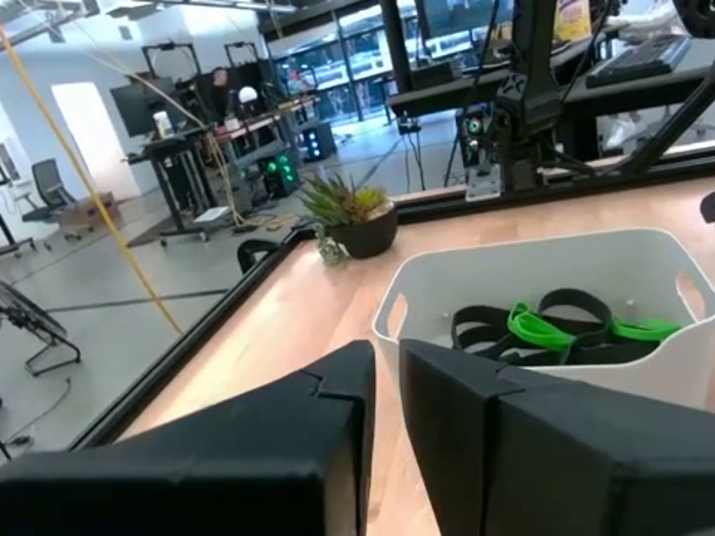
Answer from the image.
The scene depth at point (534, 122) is 0.66 m.
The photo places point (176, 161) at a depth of 4.42 m.
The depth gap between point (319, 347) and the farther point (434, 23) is 0.77 m.
